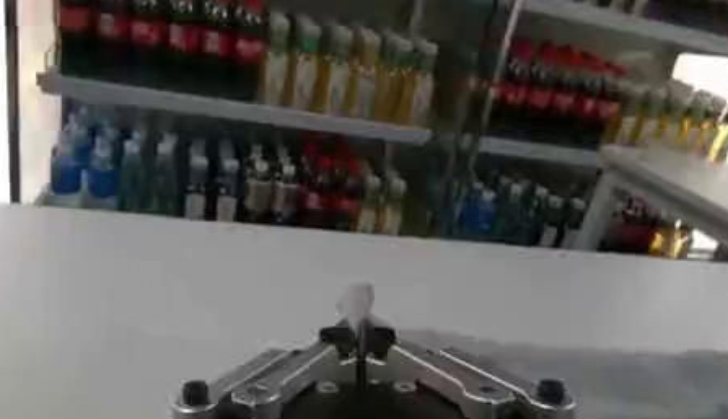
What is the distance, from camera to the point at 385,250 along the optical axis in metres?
0.528

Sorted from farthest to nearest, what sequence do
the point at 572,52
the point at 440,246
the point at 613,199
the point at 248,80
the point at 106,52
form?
the point at 572,52 → the point at 613,199 → the point at 248,80 → the point at 106,52 → the point at 440,246

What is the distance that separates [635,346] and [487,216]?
3.330 feet

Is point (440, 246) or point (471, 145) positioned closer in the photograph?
point (440, 246)

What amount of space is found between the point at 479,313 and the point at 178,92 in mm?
897

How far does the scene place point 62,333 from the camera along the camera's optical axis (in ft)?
1.057

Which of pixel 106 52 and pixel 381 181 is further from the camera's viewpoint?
pixel 381 181

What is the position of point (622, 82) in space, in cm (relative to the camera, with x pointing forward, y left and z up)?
(149.6, -69.6, 34.4)

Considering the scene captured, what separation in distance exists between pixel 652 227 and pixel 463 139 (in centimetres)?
76.7

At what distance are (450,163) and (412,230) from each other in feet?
0.725

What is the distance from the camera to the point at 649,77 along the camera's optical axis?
189.9 cm

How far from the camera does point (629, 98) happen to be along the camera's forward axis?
1.501 metres

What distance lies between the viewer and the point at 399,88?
129.4 centimetres

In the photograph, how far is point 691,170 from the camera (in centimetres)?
124.0

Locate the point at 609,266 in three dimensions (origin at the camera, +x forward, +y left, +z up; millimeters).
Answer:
(620, -273, -63)

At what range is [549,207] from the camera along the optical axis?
5.041 feet

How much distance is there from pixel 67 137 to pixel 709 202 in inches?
52.54

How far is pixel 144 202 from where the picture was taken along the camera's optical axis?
121.1 cm

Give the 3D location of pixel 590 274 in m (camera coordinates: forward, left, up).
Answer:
(0.588, -0.238, -0.069)

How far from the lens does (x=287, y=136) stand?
1.437m

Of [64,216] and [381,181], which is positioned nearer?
[64,216]

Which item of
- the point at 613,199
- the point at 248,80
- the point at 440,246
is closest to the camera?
the point at 440,246

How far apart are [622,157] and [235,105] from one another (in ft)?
2.889
